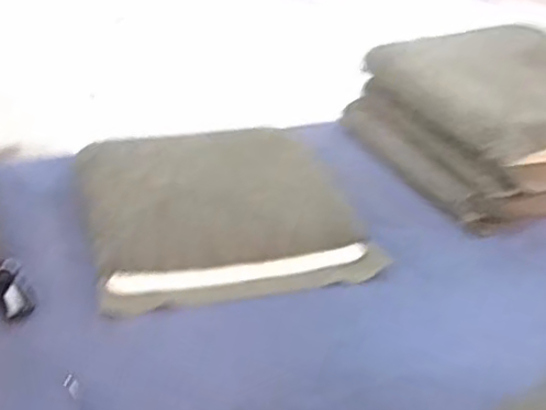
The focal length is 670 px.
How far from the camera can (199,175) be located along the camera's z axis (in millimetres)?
1160

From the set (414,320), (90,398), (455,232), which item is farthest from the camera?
(455,232)

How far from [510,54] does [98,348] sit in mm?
913

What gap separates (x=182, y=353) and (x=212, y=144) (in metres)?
0.49

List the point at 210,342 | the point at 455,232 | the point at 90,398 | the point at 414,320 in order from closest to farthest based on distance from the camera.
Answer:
the point at 90,398
the point at 210,342
the point at 414,320
the point at 455,232

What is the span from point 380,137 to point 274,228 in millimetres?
372

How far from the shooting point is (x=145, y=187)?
109.9 centimetres

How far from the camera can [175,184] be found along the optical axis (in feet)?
3.69

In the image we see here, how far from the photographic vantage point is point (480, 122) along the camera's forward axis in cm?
120.7

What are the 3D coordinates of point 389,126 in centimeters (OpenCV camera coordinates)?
(21.4, -14.4, 135.4)

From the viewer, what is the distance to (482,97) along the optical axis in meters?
1.27

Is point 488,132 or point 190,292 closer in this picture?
point 190,292

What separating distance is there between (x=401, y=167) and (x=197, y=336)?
585mm

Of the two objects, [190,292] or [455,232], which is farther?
[455,232]

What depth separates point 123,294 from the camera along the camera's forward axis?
0.94 m

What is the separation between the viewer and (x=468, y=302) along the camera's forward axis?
3.390 ft

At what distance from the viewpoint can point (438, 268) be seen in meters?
1.09

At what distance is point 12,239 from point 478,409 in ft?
2.30

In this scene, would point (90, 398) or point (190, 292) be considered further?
point (190, 292)

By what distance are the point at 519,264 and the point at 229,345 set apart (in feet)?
1.75

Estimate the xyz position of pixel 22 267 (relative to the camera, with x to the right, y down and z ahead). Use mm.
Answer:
(-378, 94, 956)

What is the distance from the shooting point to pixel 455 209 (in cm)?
119.4

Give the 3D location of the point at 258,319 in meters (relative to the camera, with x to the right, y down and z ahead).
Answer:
(-0.022, 0.160, 0.921)
